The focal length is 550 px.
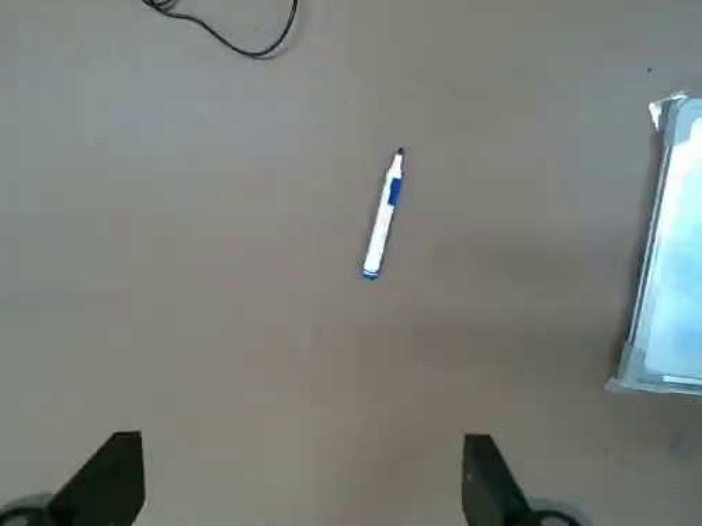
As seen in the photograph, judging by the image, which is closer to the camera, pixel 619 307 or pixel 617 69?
pixel 617 69

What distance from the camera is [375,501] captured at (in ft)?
2.03

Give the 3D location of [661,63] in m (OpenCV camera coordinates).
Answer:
(0.304, -0.195, 0.538)

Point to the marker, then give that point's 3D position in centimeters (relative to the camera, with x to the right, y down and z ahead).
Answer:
(383, 215), at (3.3, -4.9, 56.2)

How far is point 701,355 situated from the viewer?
0.57 meters

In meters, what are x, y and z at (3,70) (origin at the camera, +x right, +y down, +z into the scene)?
(-0.368, -0.204, 0.562)

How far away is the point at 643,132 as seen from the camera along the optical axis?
0.55 m

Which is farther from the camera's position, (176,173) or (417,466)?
(417,466)

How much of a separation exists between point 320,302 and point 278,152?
0.540 feet

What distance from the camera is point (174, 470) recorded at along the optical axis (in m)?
0.62

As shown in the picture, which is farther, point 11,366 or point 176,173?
point 11,366

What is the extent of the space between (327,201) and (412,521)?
375 mm

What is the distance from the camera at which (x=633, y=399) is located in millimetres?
591

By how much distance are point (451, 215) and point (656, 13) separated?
0.896 ft

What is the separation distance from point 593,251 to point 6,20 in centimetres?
65.6

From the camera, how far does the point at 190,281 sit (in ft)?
1.93

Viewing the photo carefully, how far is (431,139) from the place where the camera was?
1.828 feet

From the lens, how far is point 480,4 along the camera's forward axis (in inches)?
21.09
